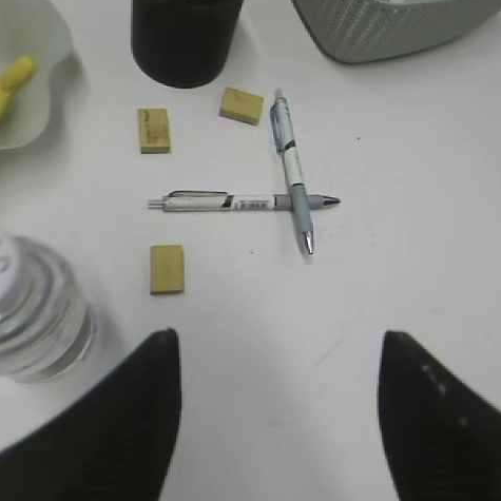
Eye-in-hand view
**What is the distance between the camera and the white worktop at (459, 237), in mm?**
About 428 mm.

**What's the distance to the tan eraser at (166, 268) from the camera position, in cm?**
Maybe 35.0 cm.

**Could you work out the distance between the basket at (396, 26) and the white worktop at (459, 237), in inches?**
6.9 in or so.

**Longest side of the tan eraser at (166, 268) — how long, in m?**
It measures roughly 0.034 m.

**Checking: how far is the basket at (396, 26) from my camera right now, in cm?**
Approximately 40.3 cm.

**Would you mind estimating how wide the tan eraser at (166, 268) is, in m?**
My estimate is 0.022 m.

